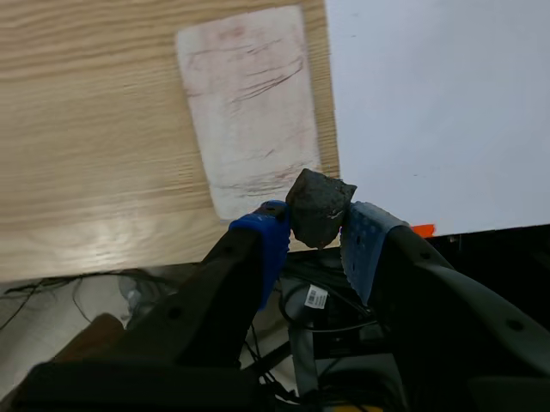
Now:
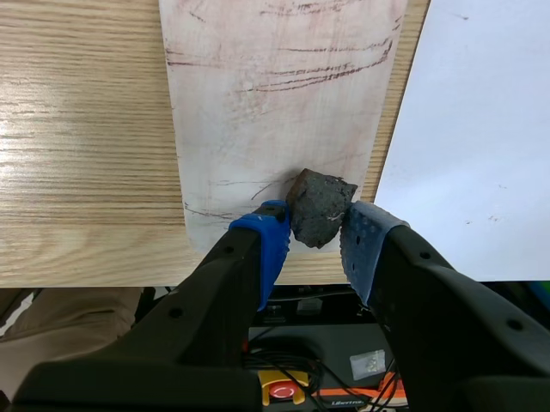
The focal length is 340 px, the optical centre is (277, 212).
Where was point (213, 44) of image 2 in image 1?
[208, 81]
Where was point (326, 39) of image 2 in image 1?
[265, 65]
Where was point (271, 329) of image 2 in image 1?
[338, 360]
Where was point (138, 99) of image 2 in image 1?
[179, 125]
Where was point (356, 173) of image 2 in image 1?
[309, 142]
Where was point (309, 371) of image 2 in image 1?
[384, 406]
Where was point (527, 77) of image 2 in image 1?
[414, 60]
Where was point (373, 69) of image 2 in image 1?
[297, 75]
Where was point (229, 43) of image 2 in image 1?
[216, 79]
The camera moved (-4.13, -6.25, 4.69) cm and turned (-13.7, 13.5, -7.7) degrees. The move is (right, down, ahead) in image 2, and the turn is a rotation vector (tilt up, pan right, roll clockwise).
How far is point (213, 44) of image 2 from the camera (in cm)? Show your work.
Same point in image 1: (208, 81)
Lens distortion: small
Without the rotation = (208, 81) rotated by (13.7, -13.5, 7.7) degrees = (131, -57)
Shift in y = -57 - 44 = -101 px
Pixels from centre = -57 - 212 = -269 px
Depth = (focal length * move down - pixels from centre * move ahead) / shift = (340 * (-6.25) - (-269) * 4.69) / (-101) = (-2125 - (-1261.61)) / (-101) = -863.39 / (-101) = 8.5 cm
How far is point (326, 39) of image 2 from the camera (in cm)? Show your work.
Same point in image 1: (265, 65)
Lens distortion: small
Without the rotation = (265, 65) rotated by (13.7, -13.5, 7.7) degrees = (204, -59)
Shift in x = 204 - 326 = -122 px
Pixels from centre = 204 - 277 = -73 px
Depth = (focal length * move right - pixels from centre * move ahead) / shift = (340 * (-4.13) - (-73) * 4.69) / (-122) = (-1404.2 - (-342.37)) / (-122) = -1061.83 / (-122) = 8.7 cm
